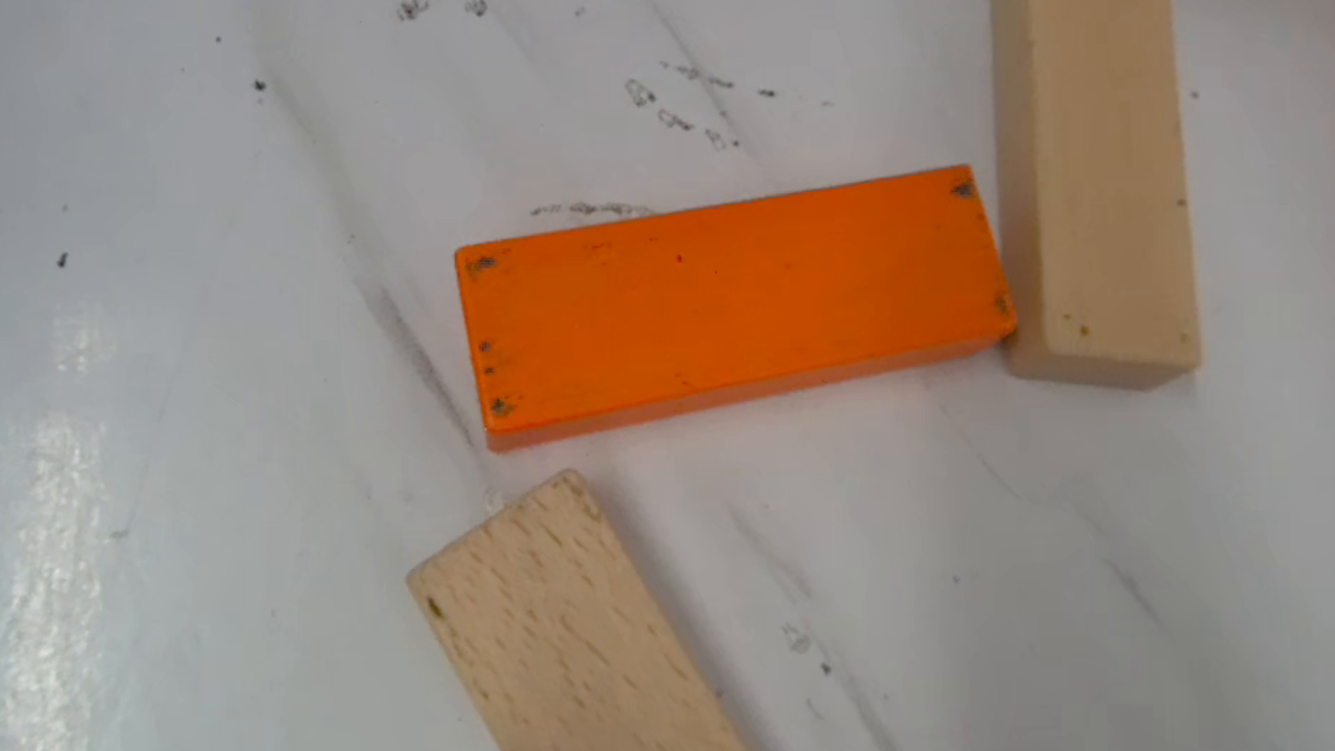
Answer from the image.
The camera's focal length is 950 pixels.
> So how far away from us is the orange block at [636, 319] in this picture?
~14.9 cm
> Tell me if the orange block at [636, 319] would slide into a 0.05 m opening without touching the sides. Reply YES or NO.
YES
